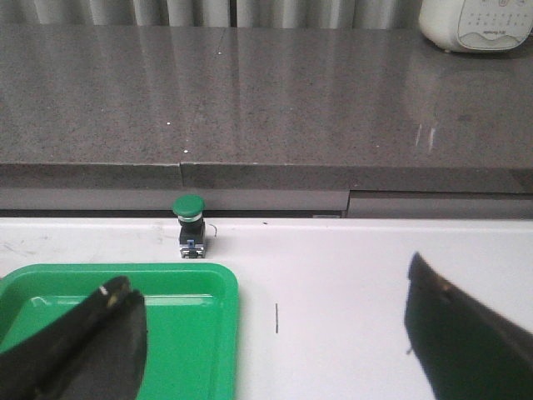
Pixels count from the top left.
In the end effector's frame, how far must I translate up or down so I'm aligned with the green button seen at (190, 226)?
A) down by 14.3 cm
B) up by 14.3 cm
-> A
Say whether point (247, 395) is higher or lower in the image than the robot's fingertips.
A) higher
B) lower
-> B
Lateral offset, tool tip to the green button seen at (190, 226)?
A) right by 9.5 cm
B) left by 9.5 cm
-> B
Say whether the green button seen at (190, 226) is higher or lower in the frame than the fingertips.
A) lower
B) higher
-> B
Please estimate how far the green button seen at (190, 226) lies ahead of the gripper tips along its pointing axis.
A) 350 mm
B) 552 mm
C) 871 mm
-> A
